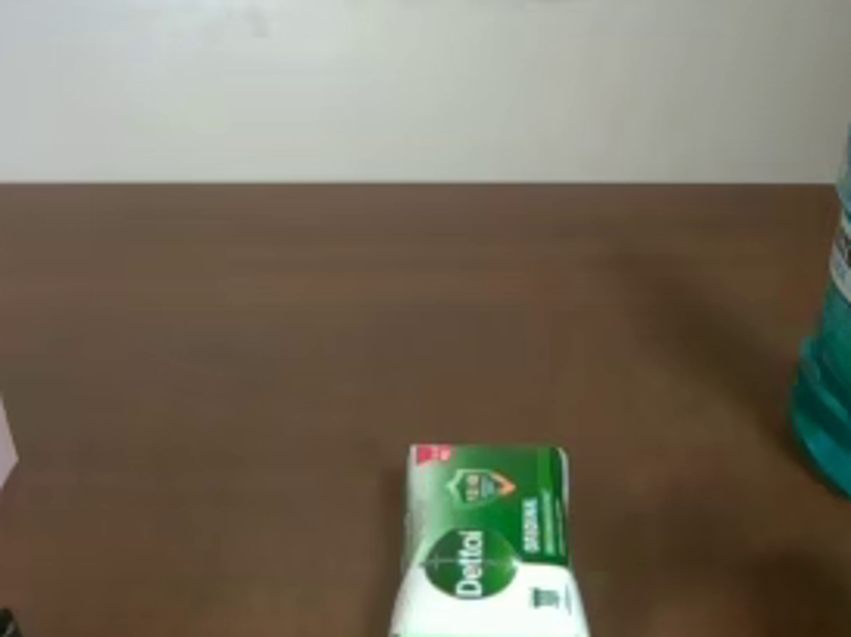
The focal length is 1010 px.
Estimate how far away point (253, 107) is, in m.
0.598
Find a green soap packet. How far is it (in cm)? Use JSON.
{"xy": [486, 635], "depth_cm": 28.4}
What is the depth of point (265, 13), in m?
0.572
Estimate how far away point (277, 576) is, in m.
0.334
